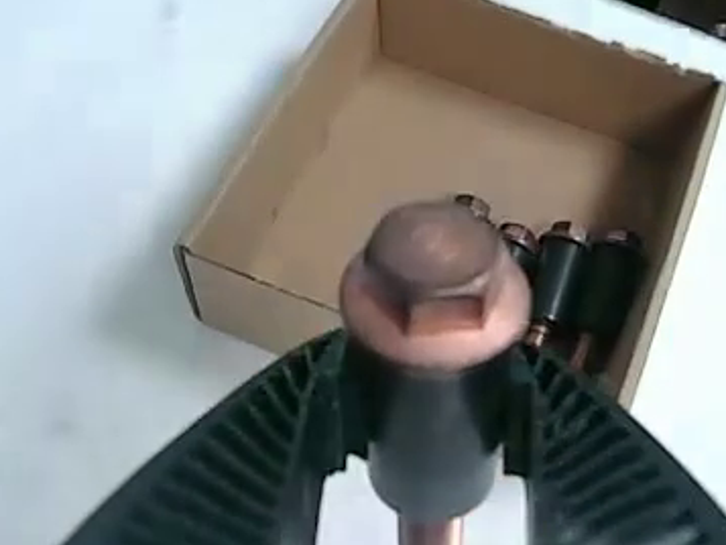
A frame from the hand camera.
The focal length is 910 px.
Operator: Along the viewing direction, how far away is point 263,1? Give it in meters.
Robot: 0.440
Operator: what is distance of the box at 405,143 to the camera
Give it in meters.
Robot: 0.391
Operator: What's farther from the viewpoint: point 318,230 or the black sleeve at 436,419?
Robot: point 318,230
Operator: In terms of distance from the camera, does point 354,367 exceed point 255,499? Write 1 for yes and 0 for no.
Robot: 1
